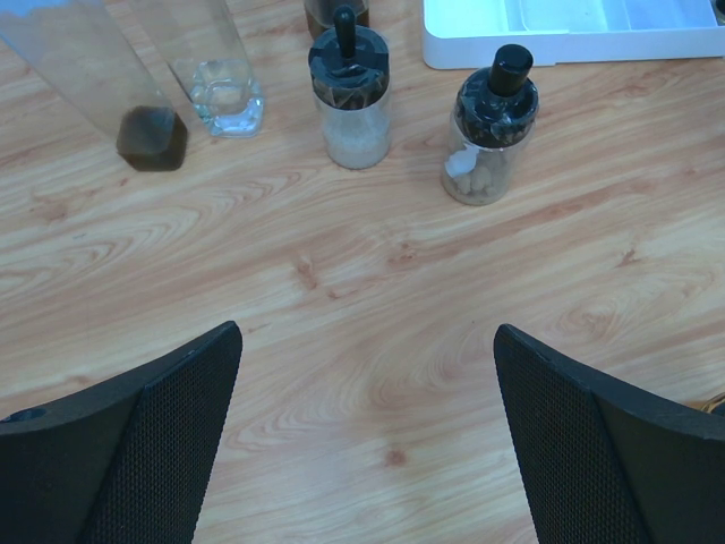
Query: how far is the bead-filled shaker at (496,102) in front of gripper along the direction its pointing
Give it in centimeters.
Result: 20.7 cm
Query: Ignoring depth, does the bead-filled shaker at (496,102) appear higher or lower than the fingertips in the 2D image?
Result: higher
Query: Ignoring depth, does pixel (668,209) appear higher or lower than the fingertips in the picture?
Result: higher
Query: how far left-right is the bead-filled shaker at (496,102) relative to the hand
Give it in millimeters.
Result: right by 87 mm
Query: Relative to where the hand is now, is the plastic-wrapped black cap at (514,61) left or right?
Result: right
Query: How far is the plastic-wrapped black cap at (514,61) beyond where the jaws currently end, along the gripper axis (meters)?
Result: 0.205 m
